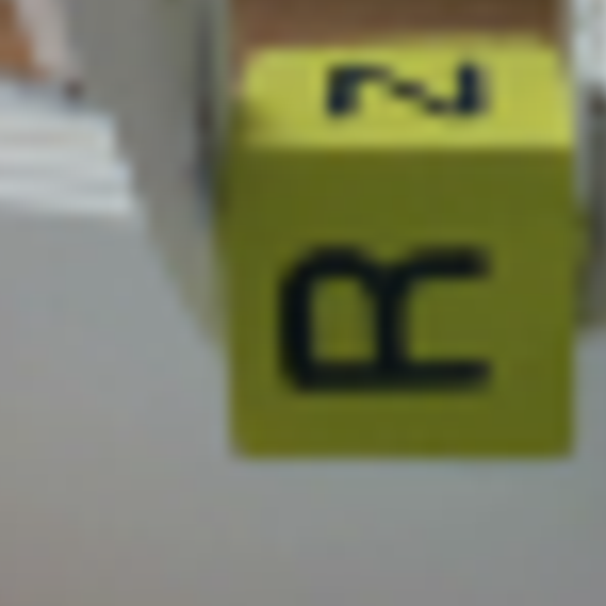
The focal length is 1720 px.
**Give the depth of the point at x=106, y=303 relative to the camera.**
385 millimetres.

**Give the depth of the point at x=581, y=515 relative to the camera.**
367 millimetres.

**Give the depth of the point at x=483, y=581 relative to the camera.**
384 millimetres.

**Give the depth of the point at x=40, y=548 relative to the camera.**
423 millimetres.

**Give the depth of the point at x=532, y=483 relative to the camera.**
368 millimetres.

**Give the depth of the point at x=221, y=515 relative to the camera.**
402 millimetres.

